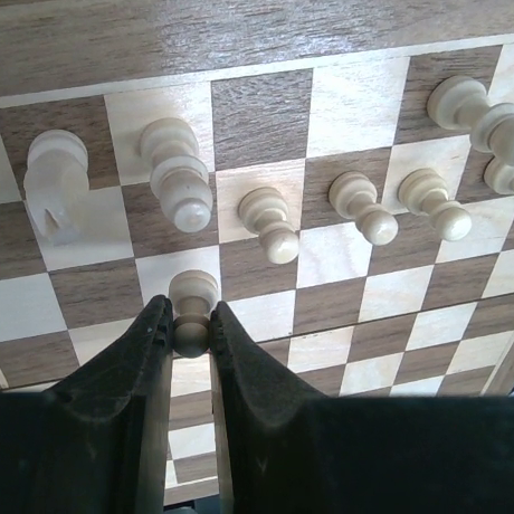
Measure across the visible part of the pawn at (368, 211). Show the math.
Physical size ~ 2.8 cm
Edge pixels: (336, 179), (394, 237)
Apparent size = sqrt((394 - 336)**2 + (237 - 179)**2) = 82 px
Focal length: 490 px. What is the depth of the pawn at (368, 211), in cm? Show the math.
Distance from the camera = focal length * physical size / apparent size = 490 * 2.8 / 82 = 16.7 cm
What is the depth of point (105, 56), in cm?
12.8
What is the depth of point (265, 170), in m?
0.16
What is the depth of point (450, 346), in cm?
24.4
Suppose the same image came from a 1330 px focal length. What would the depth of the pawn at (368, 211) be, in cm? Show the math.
Distance from the camera = focal length * physical size / apparent size = 1330 * 2.8 / 82 = 45.4 cm
